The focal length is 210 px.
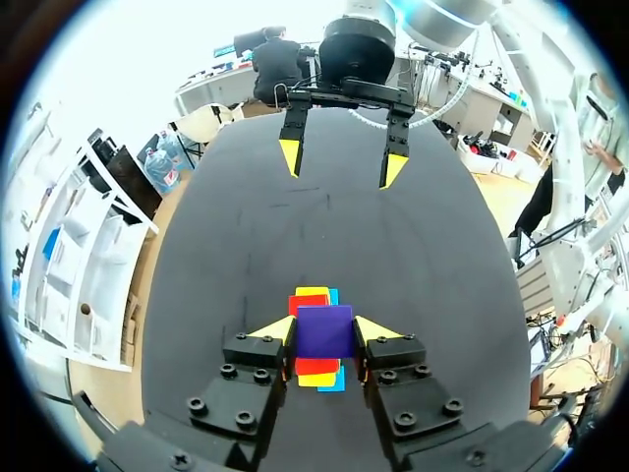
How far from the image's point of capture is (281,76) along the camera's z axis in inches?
50.92

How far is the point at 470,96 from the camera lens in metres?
1.065

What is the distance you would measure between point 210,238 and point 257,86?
5.670ft

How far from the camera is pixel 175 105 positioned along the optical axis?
67.85 inches

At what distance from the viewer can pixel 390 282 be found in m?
0.275

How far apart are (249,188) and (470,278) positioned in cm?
43.3

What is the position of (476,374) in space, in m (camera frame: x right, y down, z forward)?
(0.218, 0.192, 0.188)

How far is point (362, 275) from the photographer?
283mm

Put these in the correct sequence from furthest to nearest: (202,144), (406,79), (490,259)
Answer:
(406,79) > (202,144) > (490,259)

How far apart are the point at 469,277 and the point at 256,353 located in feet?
1.065

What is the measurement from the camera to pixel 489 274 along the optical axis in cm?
26.2

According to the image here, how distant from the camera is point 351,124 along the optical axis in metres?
0.495

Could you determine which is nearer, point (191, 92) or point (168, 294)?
point (168, 294)

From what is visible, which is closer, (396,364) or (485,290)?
(396,364)

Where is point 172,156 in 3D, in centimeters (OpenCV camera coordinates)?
(-145.1, -79.9, 147.2)

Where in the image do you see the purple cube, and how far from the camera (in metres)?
[323, 329], 0.102 metres

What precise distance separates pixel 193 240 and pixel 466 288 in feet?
1.557

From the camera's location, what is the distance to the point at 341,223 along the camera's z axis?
32.9 cm
